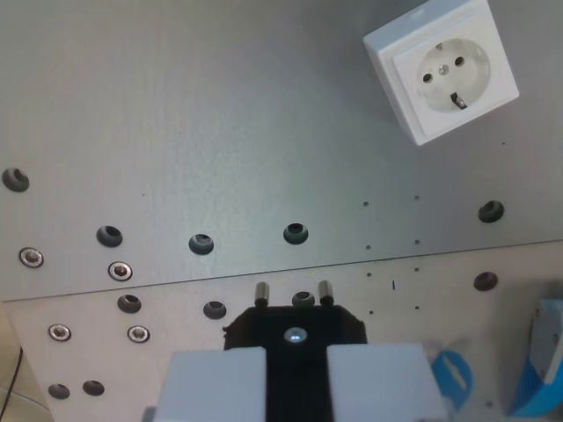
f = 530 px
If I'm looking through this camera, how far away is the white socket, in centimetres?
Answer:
30.4cm.
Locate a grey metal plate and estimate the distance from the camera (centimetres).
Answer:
x=221, y=131, 35.4cm
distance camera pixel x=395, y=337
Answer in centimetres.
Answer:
43.5cm.
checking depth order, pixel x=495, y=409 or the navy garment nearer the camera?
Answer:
Not in view.
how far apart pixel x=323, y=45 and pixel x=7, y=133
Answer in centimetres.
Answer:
21.4cm.
